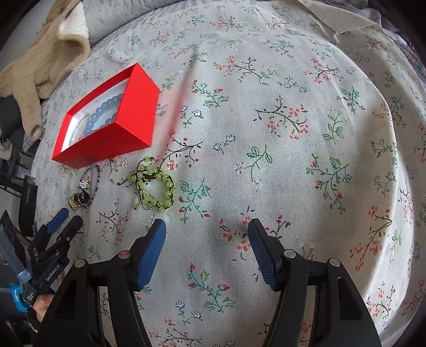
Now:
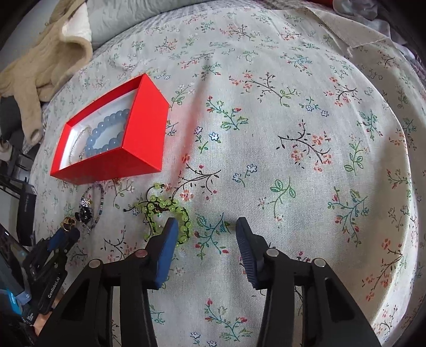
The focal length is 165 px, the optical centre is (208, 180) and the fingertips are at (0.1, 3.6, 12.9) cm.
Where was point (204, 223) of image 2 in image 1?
[187, 188]
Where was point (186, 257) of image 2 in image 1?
[171, 221]
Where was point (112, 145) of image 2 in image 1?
[108, 125]
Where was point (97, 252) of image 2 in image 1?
[92, 226]
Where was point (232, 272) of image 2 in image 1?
[212, 236]
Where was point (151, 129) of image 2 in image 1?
[142, 109]
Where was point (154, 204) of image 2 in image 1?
[143, 172]
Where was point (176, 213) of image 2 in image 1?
[162, 181]
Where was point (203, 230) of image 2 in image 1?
[185, 195]
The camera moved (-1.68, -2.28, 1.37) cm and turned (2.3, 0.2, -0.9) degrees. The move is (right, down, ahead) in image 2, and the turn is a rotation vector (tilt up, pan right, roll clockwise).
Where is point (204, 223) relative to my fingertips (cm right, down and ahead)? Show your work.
Same point in image 1: (187, 188)
Lens distortion: small
Without the rotation = (187, 188) rotated by (-2.3, -0.2, 0.9) degrees = (186, 194)
Disparity in y = 194 - 223 = -29 px
Pixels from centre = 194 - 180 = 14 px
Depth = (focal length * move down - pixels from centre * move ahead) / disparity = (165 * (-2.28) - 14 * 1.37) / (-29) = (-376.2 - 19.18) / (-29) = -395.38 / (-29) = 13.6 cm
Right of the camera = (x - centre x) * depth / focal length = (204 - 208) * 13.6 / 165 = -0.3 cm
Down from the camera = (y - centre y) * depth / focal length = (223 - 180) * 13.6 / 165 = 3.5 cm
From the fingertips = (right, down, depth) - fingertips = (-0.3, 3.5, 13.6) - (0.1, 3.6, 12.9) = (-0.4, -0.1, 0.7) cm
Between the fingers? maybe
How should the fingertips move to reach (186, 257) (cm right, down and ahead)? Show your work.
Same point in image 1: (171, 221)
Lens distortion: too large to triangulate
Depth ~ 13.1 cm
Right of the camera ~ -1.9 cm
Down from the camera ~ 6.6 cm
From the fingertips = (right, down, depth) - fingertips = (-1.9, 6.6, 13.1) - (0.1, 3.6, 12.9) = (-2.0, 3.0, 0.2) cm
Between the fingers? no
